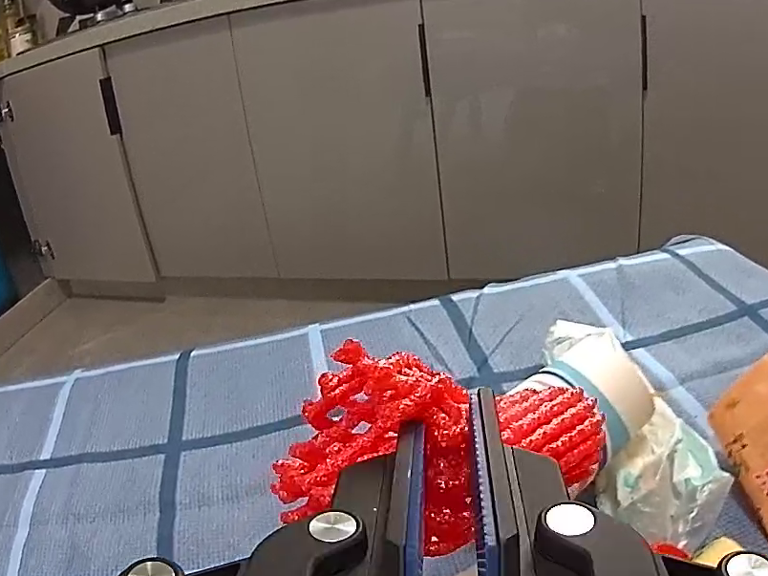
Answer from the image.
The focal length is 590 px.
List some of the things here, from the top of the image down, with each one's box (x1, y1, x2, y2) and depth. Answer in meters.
1. crumpled plastic bag: [544, 320, 734, 554], 0.237 m
2. white tape roll: [545, 332, 654, 456], 0.254 m

